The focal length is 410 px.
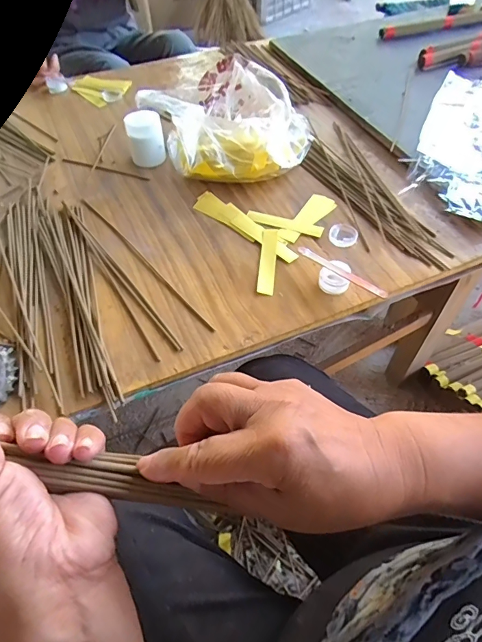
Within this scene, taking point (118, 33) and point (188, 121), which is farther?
point (118, 33)

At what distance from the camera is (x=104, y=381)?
1.369ft

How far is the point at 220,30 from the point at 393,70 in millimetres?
1492

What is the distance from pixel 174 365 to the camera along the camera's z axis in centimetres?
43.9

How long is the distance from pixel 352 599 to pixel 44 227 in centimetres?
55.3

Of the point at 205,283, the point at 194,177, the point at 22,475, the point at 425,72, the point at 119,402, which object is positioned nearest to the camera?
the point at 22,475

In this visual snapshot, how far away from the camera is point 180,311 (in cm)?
48.2

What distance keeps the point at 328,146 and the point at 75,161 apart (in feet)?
1.372

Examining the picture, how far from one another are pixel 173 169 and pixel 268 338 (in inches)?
13.91

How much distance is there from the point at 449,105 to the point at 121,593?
807 mm

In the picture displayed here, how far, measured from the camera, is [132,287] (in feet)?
1.654

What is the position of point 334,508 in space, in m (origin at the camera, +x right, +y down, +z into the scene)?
(0.044, 0.087, 0.189)

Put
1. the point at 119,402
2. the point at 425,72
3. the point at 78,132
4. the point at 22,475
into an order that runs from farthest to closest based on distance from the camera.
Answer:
the point at 425,72 > the point at 78,132 > the point at 119,402 > the point at 22,475

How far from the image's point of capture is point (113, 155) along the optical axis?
2.218ft

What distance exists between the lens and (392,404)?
2.799 feet

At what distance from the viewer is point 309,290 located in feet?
1.644

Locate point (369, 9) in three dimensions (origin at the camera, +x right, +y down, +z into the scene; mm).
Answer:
(704, -1711, 2228)

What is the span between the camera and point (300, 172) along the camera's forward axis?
0.640 m

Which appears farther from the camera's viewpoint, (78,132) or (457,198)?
(78,132)

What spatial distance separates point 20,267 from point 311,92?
0.622 m

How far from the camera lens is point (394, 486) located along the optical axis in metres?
0.198

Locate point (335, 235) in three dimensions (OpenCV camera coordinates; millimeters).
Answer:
(128, -116, 549)

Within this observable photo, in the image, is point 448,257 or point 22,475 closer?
point 22,475
